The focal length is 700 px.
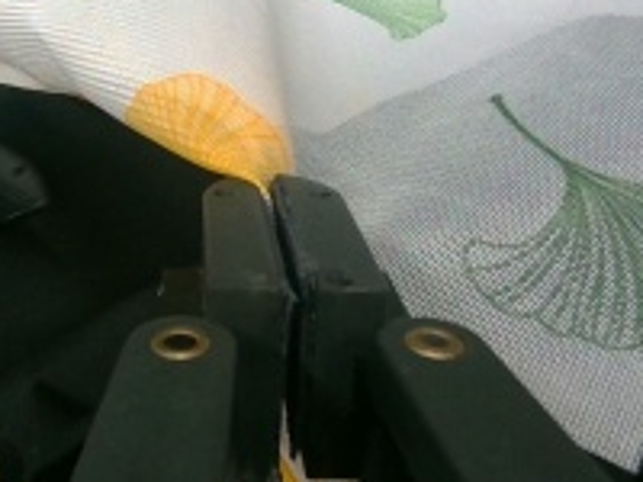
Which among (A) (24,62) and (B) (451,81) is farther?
(B) (451,81)

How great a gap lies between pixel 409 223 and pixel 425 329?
13.7 centimetres

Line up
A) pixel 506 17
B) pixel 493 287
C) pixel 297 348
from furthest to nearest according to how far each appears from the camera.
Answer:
1. pixel 506 17
2. pixel 493 287
3. pixel 297 348

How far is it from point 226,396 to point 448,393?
0.02 m

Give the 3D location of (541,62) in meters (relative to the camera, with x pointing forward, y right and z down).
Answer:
(0.246, 0.073, -0.060)

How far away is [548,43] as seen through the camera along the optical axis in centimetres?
24.9

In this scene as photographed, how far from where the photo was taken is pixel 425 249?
8.33 inches

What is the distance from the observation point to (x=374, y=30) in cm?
24.6

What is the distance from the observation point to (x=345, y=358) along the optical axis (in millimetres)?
83

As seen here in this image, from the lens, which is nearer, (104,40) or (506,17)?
(104,40)

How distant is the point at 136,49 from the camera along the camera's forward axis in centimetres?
16.8

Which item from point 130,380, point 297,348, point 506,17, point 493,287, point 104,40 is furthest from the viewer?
point 506,17

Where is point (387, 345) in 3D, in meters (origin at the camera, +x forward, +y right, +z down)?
(0.076, 0.006, 0.011)

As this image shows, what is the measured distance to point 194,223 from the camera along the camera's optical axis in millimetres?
163

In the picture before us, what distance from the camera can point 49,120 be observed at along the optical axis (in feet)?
0.58

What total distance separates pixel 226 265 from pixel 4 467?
37 millimetres

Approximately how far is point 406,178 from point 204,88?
0.263ft

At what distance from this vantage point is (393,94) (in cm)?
23.8

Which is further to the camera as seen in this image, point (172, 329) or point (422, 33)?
point (422, 33)

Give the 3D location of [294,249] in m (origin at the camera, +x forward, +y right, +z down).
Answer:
(0.091, -0.004, 0.001)

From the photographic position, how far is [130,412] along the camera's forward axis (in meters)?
0.06

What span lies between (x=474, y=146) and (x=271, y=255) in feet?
0.51
